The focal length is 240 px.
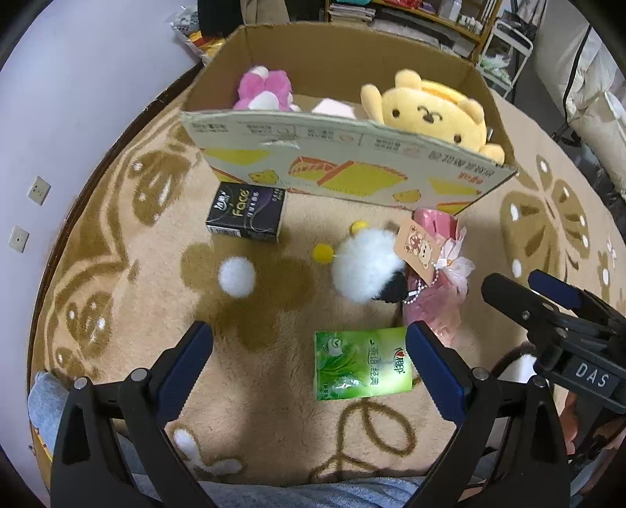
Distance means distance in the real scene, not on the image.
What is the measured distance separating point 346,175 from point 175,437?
0.931 feet

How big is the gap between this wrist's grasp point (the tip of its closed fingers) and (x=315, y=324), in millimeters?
62

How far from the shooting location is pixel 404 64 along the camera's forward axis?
0.580ft

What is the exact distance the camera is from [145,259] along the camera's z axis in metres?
0.20

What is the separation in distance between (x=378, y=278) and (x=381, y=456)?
16.7cm

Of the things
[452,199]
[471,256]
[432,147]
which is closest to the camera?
[432,147]

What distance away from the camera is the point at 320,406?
0.558 feet

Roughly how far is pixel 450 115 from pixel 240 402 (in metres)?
0.27

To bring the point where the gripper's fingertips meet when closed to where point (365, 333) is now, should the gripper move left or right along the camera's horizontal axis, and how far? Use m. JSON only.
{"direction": "right", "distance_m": 0.040}

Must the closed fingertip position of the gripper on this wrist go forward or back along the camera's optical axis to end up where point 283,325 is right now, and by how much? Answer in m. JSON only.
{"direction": "forward", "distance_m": 0.056}

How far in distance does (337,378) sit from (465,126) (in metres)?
0.20

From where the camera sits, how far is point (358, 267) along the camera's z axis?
0.17 metres

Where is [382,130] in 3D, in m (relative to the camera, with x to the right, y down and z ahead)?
(0.041, -0.071, 0.120)

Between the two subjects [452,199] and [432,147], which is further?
[452,199]

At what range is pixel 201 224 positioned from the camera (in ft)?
0.69

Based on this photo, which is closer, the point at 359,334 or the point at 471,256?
the point at 359,334

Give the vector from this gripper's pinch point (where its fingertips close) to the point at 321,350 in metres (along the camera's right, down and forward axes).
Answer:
(0.008, 0.032, 0.029)

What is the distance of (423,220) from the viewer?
204 mm

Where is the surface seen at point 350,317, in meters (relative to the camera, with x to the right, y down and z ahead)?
(0.033, 0.051, 0.193)

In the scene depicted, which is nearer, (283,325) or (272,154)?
(272,154)

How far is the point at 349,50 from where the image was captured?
0.574ft

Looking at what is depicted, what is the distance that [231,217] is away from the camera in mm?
194

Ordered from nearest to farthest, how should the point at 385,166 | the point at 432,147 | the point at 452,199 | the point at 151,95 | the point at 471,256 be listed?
the point at 432,147, the point at 385,166, the point at 452,199, the point at 471,256, the point at 151,95

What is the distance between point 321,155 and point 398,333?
140 mm

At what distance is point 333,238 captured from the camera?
212 millimetres

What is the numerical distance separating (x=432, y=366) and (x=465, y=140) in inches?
5.73

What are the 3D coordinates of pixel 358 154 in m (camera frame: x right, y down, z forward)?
(0.033, -0.067, 0.150)
